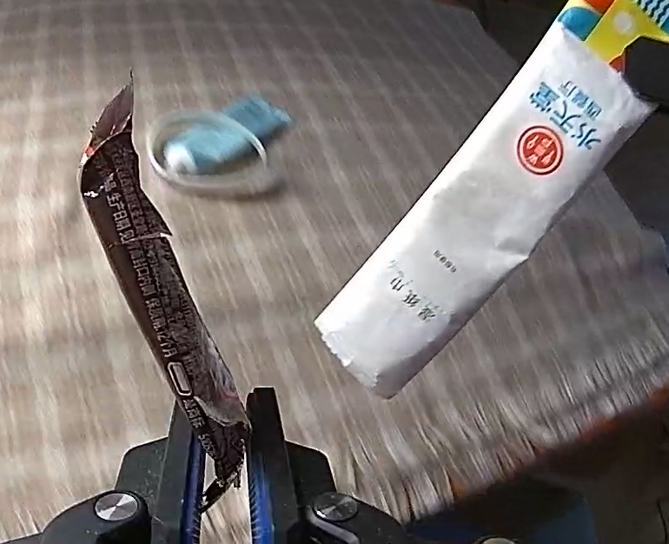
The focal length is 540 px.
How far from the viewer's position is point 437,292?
0.171 metres

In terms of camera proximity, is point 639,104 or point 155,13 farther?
point 155,13

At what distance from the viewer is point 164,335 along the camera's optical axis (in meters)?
0.088

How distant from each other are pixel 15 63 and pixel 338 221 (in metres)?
0.269

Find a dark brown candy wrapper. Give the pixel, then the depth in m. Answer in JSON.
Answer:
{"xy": [147, 258], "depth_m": 0.087}

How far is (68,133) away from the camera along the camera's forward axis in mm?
304

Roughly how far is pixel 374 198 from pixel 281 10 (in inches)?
9.83

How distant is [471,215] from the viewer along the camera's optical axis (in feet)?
0.534

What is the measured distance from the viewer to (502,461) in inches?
10.82

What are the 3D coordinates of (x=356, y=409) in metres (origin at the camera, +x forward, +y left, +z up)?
(0.262, -0.012, -0.068)

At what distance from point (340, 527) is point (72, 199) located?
261 millimetres

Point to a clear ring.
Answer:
[216,149]

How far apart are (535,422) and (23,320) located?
0.939ft

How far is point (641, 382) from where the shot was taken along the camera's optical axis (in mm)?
354

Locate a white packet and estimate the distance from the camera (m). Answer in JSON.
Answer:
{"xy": [499, 189], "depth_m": 0.158}

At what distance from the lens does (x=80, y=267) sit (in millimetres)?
253

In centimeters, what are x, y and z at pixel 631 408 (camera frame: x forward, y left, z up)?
(33.6, -21.8, -9.4)

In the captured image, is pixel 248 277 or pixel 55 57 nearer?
pixel 248 277

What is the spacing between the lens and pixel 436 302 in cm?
17.2

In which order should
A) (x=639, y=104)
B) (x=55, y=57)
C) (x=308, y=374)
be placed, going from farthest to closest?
(x=55, y=57), (x=308, y=374), (x=639, y=104)
